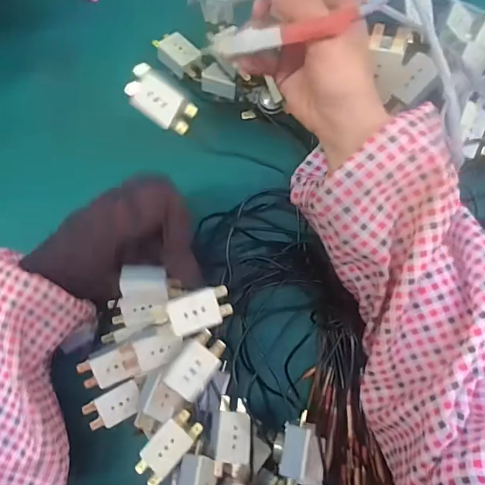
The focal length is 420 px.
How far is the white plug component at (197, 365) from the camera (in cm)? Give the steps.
Endpoints: (221, 340), (180, 397)
Actual size ≈ 5.2 cm
Size in pixels = sqrt((221 - 180)^2 + (397 - 340)^2) = 70 px
Distance = focal length * actual size / size in pixels = 420 * 5.2 / 70 = 31.2 cm
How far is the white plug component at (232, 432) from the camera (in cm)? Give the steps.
Endpoints: (230, 397), (230, 475)
Actual size ≈ 6.1 cm
Size in pixels = 475 - 397 = 78 px
Distance = focal length * actual size / size in pixels = 420 * 6.1 / 78 = 32.8 cm
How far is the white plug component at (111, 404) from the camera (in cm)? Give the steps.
Endpoints: (84, 414), (137, 384)
Actual size ≈ 5.2 cm
Size in pixels = sqrt((137 - 84)^2 + (414 - 384)^2) = 61 px
Distance = focal length * actual size / size in pixels = 420 * 5.2 / 61 = 35.8 cm
